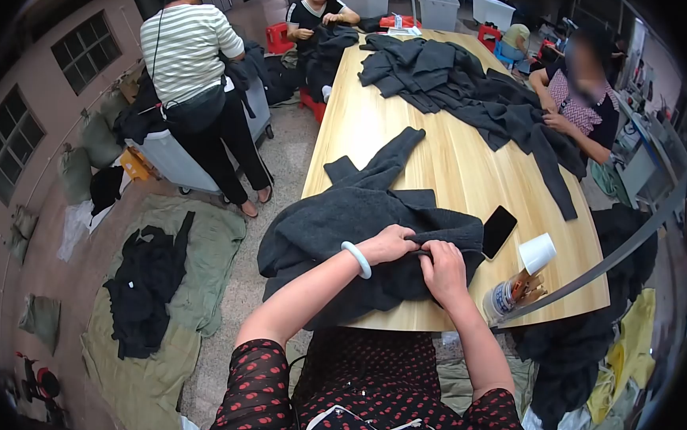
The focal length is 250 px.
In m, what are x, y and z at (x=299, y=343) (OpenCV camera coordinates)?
(-0.207, 0.626, 1.063)

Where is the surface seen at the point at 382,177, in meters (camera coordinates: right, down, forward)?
(0.094, -0.089, 0.582)

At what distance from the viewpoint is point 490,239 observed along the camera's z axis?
0.53 metres

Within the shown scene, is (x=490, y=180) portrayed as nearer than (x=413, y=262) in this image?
No

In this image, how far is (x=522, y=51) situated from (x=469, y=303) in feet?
9.43

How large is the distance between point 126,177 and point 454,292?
2949 millimetres

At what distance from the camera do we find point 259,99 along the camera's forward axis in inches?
59.92

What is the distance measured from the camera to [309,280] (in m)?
0.33

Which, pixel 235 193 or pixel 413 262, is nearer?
pixel 413 262

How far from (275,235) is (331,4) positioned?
1638mm

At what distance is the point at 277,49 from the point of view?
275.7 cm

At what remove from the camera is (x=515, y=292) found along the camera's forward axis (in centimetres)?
34.3

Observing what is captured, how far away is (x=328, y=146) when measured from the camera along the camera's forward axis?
0.75 meters

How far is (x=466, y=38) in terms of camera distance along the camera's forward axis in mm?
1204

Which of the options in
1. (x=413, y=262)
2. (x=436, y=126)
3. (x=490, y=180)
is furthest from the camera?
(x=436, y=126)

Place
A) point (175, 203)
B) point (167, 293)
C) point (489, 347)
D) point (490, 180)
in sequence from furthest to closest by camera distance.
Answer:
point (175, 203), point (167, 293), point (490, 180), point (489, 347)

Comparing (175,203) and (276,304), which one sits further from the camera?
(175,203)

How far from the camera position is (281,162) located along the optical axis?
1.70 m

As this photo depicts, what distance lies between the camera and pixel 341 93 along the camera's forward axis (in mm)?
920

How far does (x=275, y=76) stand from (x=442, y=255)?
87.80 inches

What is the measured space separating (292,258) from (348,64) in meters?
0.99

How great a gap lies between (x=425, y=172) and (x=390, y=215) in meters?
0.24

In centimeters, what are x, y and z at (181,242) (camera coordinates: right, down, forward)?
(-108.1, 18.8, 137.6)
